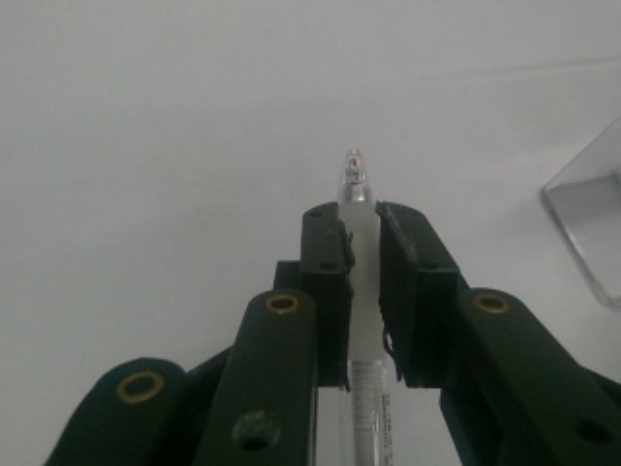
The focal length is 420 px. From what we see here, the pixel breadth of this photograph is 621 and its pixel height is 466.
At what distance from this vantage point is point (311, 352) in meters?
0.063

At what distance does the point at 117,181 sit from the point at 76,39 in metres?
0.086

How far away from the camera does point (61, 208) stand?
160mm

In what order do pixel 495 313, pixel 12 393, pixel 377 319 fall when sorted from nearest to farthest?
pixel 495 313 → pixel 377 319 → pixel 12 393

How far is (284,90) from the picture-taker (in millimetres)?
200

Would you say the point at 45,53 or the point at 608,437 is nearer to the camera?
the point at 608,437

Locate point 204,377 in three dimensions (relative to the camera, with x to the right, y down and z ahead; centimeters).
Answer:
(-1.7, 2.3, 6.8)

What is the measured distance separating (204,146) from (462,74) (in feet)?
0.453

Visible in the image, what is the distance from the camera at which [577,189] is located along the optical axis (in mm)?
187

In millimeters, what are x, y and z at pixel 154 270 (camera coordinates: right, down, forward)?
(-56, 14, 153)

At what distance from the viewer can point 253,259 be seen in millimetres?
159

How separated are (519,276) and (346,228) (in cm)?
9.9

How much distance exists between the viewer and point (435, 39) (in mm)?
229

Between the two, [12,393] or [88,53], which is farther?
[88,53]

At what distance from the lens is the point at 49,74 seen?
0.189 m

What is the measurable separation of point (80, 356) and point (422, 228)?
0.117 meters

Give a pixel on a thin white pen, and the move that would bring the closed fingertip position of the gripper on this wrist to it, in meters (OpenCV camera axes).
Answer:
(356,185), offset (0.001, -0.015, 0.002)

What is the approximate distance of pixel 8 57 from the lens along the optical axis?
0.191m
